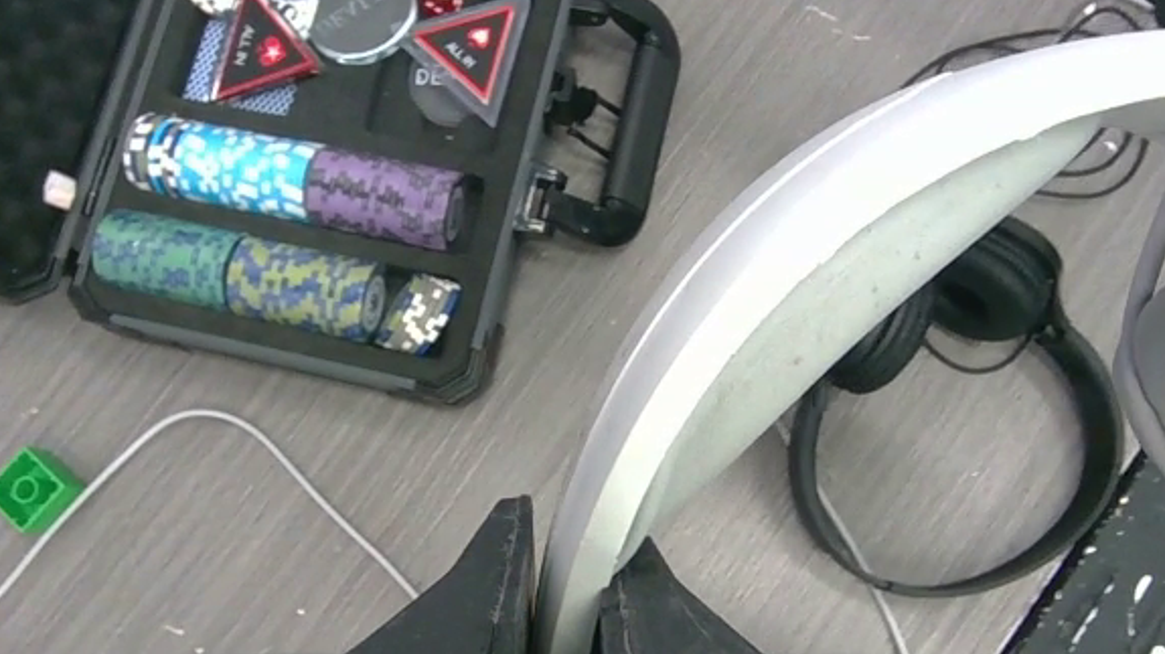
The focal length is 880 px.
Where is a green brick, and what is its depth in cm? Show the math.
Pixel: (31, 493)
Endpoints: (5, 517), (61, 461)
Size in the image = sqrt((61 - 5)^2 + (517 - 461)^2) = 79 px
True size ≈ 3.9 cm
Distance = focal length * true size / size in the image = 880 * 3.9 / 79 = 43.4 cm
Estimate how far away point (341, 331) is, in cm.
40.9
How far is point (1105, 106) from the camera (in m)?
0.101
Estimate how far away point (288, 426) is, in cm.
46.2
